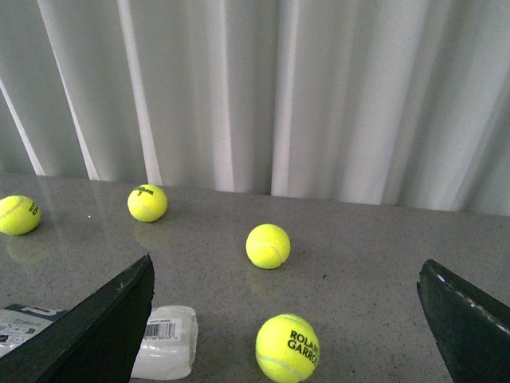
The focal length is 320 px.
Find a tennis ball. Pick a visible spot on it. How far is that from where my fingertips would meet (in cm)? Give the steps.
Where the fingertips would meet: at (280, 266), depth ≈ 10.0 cm
Tennis ball: at (288, 349), depth ≈ 30.7 cm
Ahead = object depth - fingertip depth = 30.7 - 10.0 = 20.7 cm
Right of the fingertips ≈ 2.4 cm
Down from the fingertips ≈ 12.7 cm
Straight-line distance = √(ahead² + right² + down²) = √(20.7² + 2.4² + 12.7²) = 24.4 cm
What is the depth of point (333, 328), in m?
0.403
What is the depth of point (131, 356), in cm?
8.6
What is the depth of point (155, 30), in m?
0.549
